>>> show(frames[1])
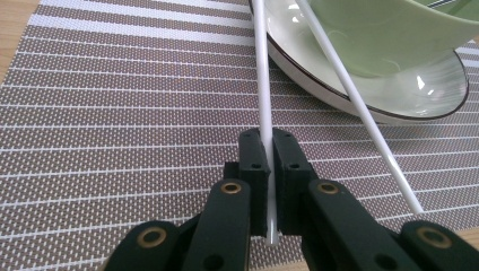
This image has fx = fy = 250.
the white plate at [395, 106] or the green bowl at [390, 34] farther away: the white plate
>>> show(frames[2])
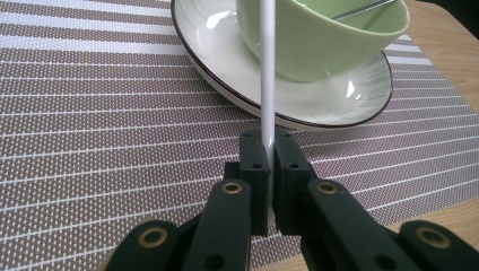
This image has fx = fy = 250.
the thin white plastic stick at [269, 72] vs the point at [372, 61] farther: the point at [372, 61]
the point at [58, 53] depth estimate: 0.156 m
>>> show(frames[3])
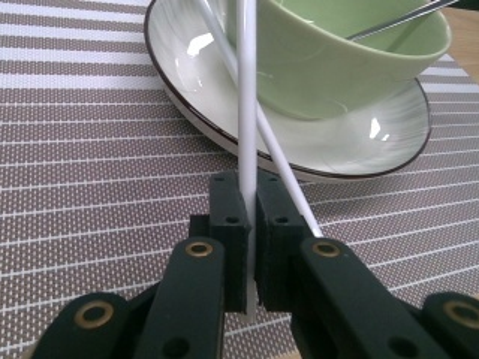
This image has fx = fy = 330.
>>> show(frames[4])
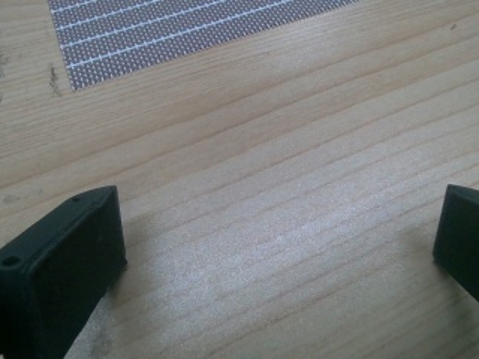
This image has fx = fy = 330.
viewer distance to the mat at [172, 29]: 0.141 m
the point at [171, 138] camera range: 0.118 m
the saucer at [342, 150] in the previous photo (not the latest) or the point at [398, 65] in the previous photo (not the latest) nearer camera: the point at [398, 65] in the previous photo (not the latest)
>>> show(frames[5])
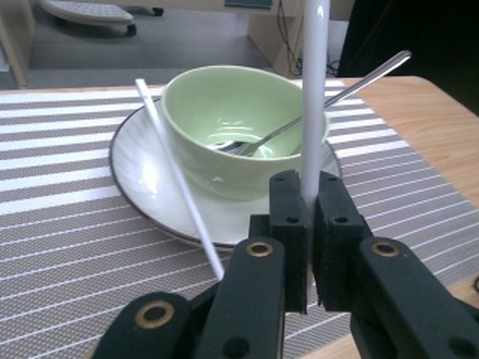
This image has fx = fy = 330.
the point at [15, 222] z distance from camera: 0.228 m
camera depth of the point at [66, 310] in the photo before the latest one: 0.064 m
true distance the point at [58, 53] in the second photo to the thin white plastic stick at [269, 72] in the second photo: 0.147 m
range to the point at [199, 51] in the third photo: 0.209 m
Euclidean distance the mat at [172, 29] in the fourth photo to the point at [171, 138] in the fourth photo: 0.056 m
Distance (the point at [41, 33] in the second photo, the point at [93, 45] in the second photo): 0.031 m
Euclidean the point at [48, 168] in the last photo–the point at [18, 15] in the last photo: 1.415 m
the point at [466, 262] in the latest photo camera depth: 0.251 m
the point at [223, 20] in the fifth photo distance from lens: 2.031 m
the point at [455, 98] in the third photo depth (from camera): 0.297 m
